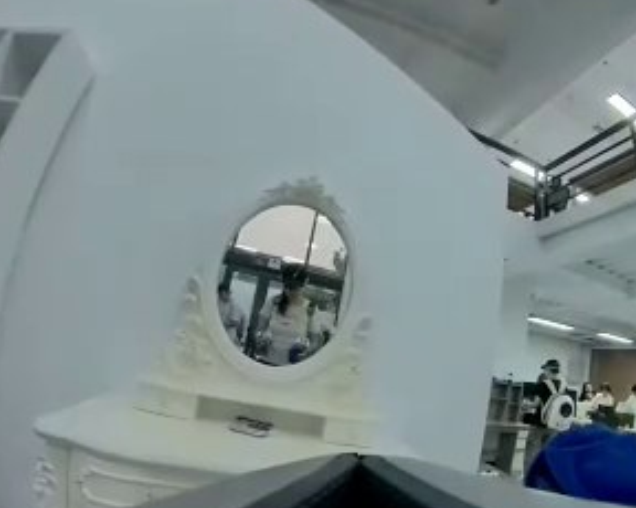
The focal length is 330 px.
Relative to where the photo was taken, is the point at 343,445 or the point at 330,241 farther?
the point at 330,241

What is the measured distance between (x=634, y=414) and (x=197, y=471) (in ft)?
23.812

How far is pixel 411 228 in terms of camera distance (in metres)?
1.287

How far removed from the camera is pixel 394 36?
15.115 feet

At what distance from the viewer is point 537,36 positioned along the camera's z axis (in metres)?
3.660

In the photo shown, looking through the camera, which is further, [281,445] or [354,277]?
[354,277]

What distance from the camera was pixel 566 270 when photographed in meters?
3.558

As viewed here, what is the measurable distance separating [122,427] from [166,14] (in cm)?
164.5

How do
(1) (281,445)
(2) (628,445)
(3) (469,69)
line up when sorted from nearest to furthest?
1. (2) (628,445)
2. (1) (281,445)
3. (3) (469,69)

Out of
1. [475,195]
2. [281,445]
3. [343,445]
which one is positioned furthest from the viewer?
[475,195]

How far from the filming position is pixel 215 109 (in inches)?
49.42

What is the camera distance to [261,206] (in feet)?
3.819

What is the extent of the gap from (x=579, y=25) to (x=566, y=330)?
499.0 centimetres

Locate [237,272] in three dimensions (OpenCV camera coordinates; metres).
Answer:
(-0.274, 0.061, 1.130)

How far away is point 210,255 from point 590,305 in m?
5.994

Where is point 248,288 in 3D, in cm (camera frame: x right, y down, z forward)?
(-23.8, 11.4, 113.0)

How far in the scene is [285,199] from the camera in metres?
1.184

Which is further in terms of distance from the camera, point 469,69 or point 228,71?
point 469,69

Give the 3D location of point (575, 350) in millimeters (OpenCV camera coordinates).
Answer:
(4986, 1781, 5188)

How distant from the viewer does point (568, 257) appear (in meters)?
3.137

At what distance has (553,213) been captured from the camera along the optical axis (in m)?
3.612

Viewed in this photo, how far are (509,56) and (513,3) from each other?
33.37 inches

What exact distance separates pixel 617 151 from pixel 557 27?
193.9cm
